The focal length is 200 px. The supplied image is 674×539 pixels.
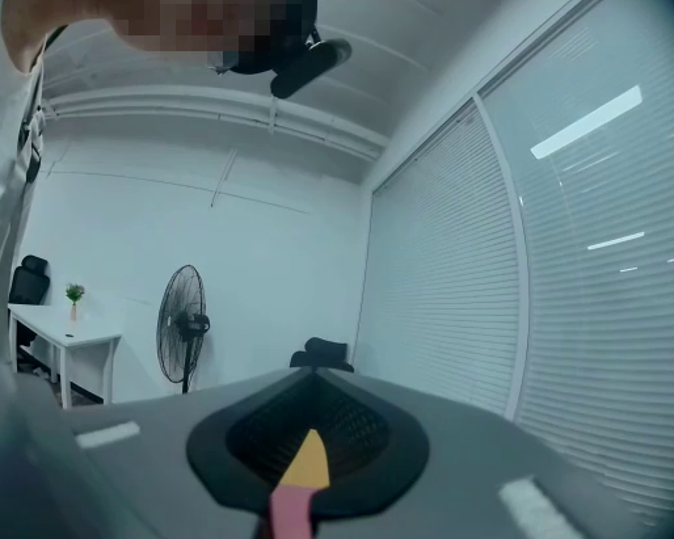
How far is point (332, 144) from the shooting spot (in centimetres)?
163.0

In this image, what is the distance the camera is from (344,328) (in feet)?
5.383

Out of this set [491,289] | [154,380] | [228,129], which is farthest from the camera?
[228,129]

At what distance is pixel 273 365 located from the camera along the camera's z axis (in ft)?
4.830

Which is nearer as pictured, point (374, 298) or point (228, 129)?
point (374, 298)

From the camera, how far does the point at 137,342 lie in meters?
1.101

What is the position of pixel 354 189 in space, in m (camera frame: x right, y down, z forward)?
(0.195, -0.837, 2.005)

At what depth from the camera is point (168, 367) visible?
1.073 m

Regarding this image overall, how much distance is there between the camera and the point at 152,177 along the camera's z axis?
132.1 centimetres

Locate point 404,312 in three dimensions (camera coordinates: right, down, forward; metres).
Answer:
(0.369, 0.233, 1.050)

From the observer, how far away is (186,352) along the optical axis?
106.9cm

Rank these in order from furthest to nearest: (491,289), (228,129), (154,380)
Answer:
(228,129), (154,380), (491,289)

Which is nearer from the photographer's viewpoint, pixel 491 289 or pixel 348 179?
pixel 491 289

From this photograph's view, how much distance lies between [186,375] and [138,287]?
879 mm

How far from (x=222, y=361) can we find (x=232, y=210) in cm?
128.7

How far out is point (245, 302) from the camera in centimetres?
148.2

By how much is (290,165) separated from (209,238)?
1052mm

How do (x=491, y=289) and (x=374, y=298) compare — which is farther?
(x=374, y=298)

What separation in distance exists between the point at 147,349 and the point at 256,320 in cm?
98.7

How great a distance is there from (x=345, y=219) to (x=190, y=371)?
5.973ft

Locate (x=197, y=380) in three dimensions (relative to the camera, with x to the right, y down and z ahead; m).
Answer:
(-1.107, 0.911, 1.237)

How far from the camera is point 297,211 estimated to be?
1751 millimetres

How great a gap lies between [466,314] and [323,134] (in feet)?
5.540
